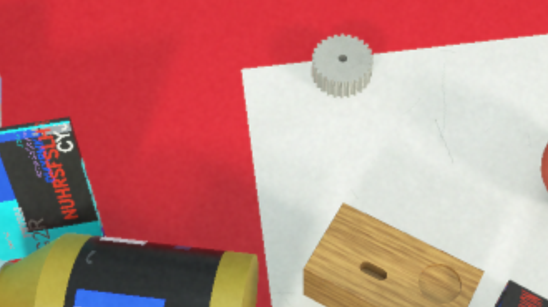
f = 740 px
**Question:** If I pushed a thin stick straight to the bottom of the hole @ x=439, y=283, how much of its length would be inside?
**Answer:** 0.3 centimetres

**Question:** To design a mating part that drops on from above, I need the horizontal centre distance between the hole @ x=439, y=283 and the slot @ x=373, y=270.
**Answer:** 3.5 centimetres

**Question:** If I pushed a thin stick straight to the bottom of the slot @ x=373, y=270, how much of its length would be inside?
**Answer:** 1.0 centimetres

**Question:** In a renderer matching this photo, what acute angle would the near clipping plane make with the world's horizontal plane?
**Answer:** 31°

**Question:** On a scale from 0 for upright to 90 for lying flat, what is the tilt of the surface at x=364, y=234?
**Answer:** 90°

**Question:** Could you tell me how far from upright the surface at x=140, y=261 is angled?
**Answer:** 67°

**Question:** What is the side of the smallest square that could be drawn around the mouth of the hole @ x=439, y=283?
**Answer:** 2.2 centimetres

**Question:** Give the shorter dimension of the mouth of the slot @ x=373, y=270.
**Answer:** 0.7 centimetres

